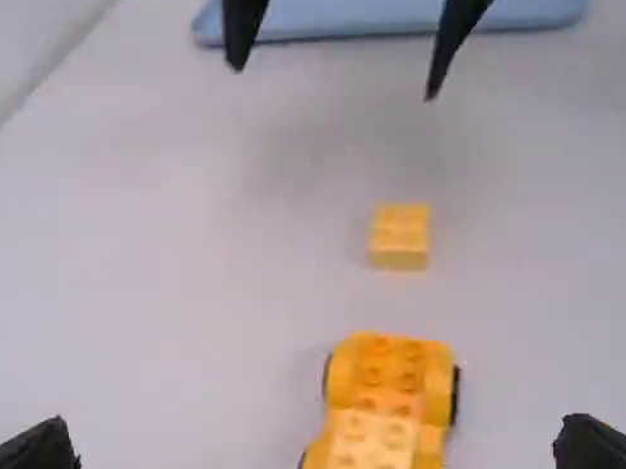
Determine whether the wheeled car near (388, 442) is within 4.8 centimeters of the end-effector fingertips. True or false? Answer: False
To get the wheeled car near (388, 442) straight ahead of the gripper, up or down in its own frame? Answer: You'd move down.
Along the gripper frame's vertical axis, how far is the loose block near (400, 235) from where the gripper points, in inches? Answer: The gripper should go 1.4 inches down.
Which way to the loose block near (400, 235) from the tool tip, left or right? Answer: right
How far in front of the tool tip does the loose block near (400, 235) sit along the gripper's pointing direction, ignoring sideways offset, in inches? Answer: Around 7.5 inches to go.
